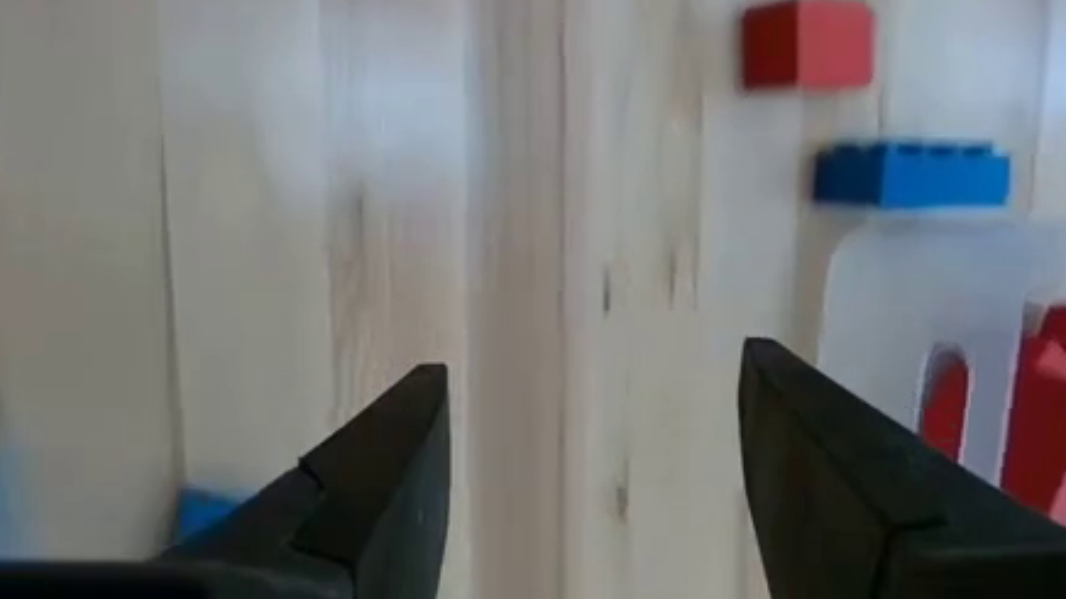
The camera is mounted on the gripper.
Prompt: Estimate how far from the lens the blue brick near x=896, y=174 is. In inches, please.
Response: 10.7 inches

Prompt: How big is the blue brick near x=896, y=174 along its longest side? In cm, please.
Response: 7.1 centimetres

